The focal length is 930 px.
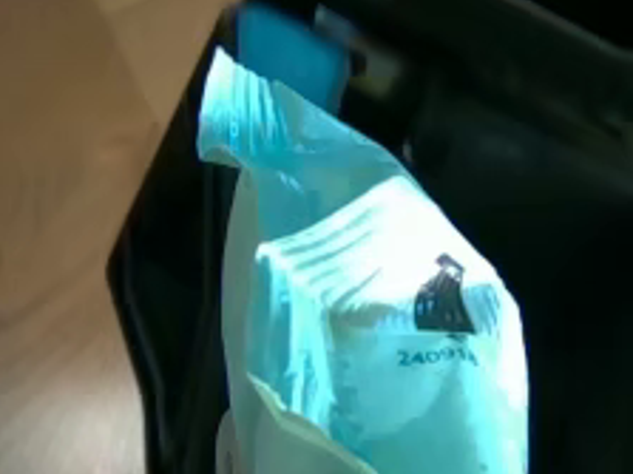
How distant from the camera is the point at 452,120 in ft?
0.53

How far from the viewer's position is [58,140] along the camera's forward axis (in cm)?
81.9

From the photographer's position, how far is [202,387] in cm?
11.9

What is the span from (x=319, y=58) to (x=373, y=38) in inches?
0.64

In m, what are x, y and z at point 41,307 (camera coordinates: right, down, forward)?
(-0.211, 0.055, 0.726)

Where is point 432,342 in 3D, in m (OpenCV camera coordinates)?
(0.010, 0.009, 0.077)

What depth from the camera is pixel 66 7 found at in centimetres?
90.2

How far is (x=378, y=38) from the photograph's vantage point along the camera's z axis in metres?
0.17

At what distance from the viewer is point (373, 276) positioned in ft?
0.27

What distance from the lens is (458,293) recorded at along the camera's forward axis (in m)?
0.08

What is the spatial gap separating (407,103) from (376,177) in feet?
0.25

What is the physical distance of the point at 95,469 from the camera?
2.369 ft

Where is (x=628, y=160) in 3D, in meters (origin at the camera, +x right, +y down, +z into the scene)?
(0.058, -0.014, 0.167)

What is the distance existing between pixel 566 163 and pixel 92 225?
2.316 feet

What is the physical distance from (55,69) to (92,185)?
4.33 inches

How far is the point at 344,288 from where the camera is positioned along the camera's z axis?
0.266 ft
